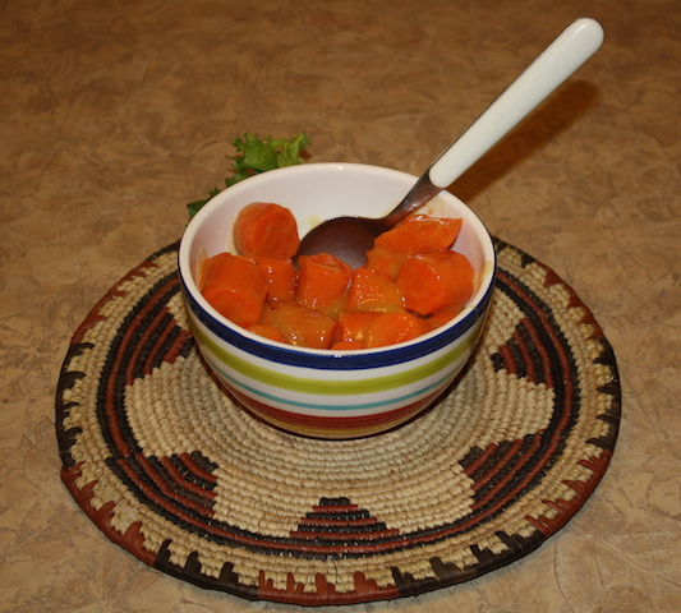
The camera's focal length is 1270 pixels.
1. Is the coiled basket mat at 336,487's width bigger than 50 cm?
No
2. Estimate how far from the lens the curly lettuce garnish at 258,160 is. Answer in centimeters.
About 69.1 cm
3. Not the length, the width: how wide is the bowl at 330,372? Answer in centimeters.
About 12.8 cm
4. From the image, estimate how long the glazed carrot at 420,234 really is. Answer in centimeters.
About 4.1 cm
